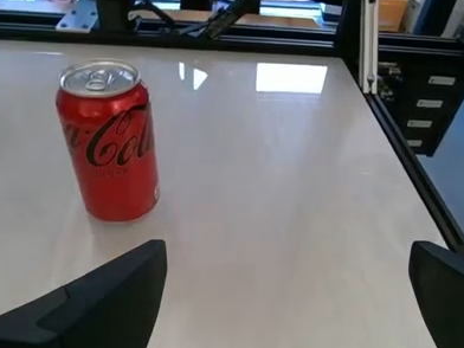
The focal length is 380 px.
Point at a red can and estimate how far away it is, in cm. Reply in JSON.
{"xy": [103, 96], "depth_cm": 24.7}
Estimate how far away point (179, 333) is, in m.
0.27
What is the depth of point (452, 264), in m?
0.09
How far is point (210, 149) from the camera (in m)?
0.42
